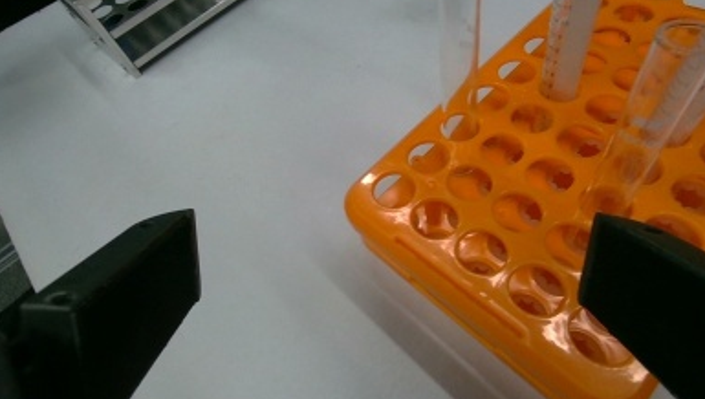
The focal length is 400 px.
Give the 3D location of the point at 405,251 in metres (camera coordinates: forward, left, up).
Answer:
(0.156, -0.021, -0.020)

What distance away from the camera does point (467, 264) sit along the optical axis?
14.8 centimetres

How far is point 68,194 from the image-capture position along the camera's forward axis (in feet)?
0.927

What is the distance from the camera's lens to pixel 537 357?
0.127m

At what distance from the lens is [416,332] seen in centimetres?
18.4

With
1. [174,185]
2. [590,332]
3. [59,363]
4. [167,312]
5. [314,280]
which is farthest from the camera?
[174,185]

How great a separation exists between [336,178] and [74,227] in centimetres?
18.2

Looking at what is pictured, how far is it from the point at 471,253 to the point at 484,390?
0.200 feet

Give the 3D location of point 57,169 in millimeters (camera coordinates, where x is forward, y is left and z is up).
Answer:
(301, 227, 23)

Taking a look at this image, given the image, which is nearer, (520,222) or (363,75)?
(520,222)

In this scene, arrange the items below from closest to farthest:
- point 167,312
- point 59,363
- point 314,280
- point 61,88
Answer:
point 59,363 → point 167,312 → point 314,280 → point 61,88

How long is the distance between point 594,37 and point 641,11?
0.031m

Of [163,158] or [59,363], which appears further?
[163,158]

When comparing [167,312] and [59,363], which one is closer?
[59,363]

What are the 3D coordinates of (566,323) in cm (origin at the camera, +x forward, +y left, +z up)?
(13.0, -7.0, -4.0)

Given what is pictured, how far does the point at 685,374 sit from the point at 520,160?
0.111m

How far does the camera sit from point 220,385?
18.9 cm

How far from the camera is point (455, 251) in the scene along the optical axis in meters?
0.151

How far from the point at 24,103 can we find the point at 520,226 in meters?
0.433

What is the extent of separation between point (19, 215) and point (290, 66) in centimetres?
22.5

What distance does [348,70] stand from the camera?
0.295 metres

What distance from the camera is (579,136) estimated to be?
17.0 cm

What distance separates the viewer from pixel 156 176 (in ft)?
0.903
